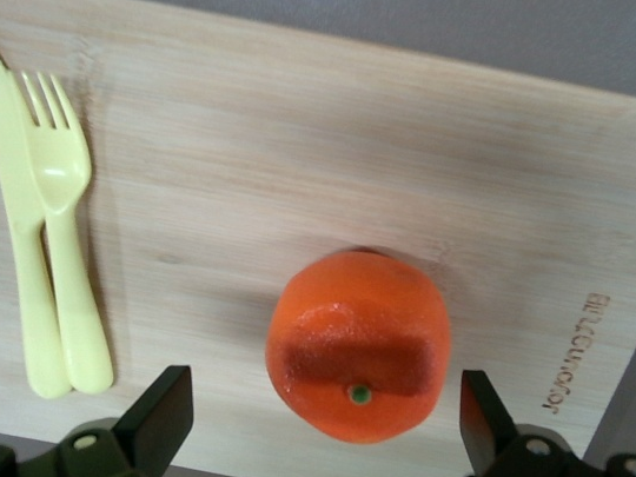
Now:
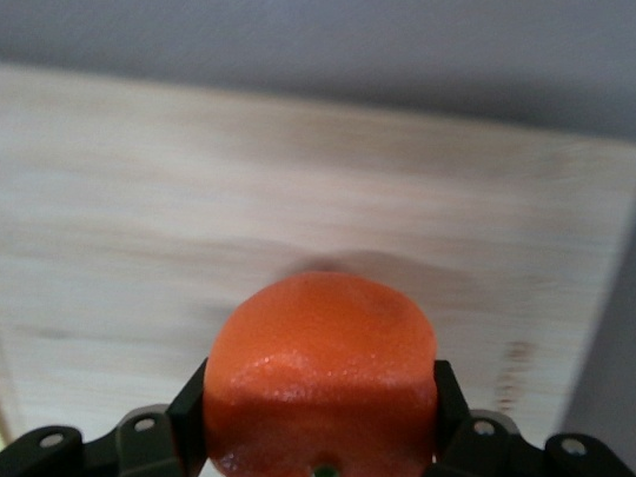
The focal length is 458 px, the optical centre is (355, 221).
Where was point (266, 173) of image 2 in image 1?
[390, 118]
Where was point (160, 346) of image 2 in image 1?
[267, 277]
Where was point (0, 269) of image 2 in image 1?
[132, 193]
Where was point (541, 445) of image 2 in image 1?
[604, 396]
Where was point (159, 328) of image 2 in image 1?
[269, 258]
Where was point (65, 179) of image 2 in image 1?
[205, 112]
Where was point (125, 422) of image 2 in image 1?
on the gripper
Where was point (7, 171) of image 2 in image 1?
[154, 102]
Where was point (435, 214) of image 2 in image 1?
[538, 167]
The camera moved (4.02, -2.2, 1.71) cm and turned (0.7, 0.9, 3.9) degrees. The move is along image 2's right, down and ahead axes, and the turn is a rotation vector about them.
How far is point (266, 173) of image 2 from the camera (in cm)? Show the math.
Same point in image 1: (390, 118)
Lens distortion: small
With the camera's turn undone = (390, 118) rotated by (-0.7, -0.9, -3.9) degrees = (376, 122)
Parallax in x = 376 - 266 = 110 px
Pixels from centre = 376 - 355 = 21 px
Depth = (focal length × move right - pixels from centre × move ahead) / parallax = (458 × 4.02 - 21 × 1.71) / 110 = (1841.16 - 35.91) / 110 = 1805.25 / 110 = 16.4 cm
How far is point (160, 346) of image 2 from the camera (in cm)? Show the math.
Same point in image 1: (267, 277)
Lens distortion: small
With the camera's turn undone = (267, 277) rotated by (-0.7, -0.9, -3.9) degrees = (264, 289)
Parallax in x = 264 - 160 = 104 px
Pixels from centre = 264 - 355 = -91 px
Depth = (focal length × move right - pixels from centre × move ahead) / parallax = (458 × 4.02 - (-91) × 1.71) / 104 = (1841.16 - (-155.61)) / 104 = 1996.77 / 104 = 19.2 cm
